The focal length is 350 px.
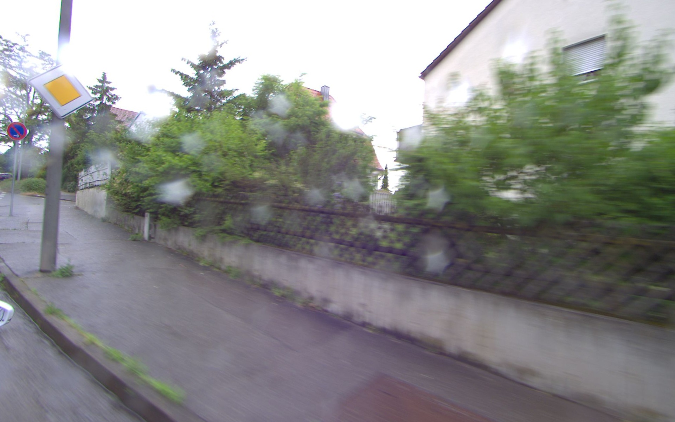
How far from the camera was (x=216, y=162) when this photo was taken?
8.30 meters

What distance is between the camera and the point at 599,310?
333 centimetres

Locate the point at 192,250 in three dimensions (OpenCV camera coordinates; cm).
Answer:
(-321, 62, 757)

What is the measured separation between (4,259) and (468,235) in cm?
758

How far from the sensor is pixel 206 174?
8156mm

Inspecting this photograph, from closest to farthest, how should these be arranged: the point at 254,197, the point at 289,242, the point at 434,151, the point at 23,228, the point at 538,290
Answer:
1. the point at 538,290
2. the point at 434,151
3. the point at 289,242
4. the point at 254,197
5. the point at 23,228

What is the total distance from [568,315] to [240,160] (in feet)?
25.2

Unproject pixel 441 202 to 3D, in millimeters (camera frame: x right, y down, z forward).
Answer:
(1212, -209, 4103)

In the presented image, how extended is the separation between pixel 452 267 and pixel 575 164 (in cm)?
152

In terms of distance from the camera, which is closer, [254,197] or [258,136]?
[254,197]

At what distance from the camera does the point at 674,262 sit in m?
3.32

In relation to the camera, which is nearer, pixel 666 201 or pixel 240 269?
pixel 666 201

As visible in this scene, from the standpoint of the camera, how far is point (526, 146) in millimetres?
3583

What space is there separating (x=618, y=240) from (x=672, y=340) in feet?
2.62

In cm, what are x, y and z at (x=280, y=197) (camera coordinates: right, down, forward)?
(-116, -43, 691)

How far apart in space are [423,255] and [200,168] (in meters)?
6.09

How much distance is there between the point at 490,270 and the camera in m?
3.51

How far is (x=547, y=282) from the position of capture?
3.20 metres

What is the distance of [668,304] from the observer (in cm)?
277

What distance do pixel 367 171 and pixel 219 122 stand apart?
15.3ft

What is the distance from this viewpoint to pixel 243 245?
241 inches

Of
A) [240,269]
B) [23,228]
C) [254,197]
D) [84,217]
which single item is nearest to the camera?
[240,269]

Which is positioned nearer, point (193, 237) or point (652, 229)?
point (652, 229)
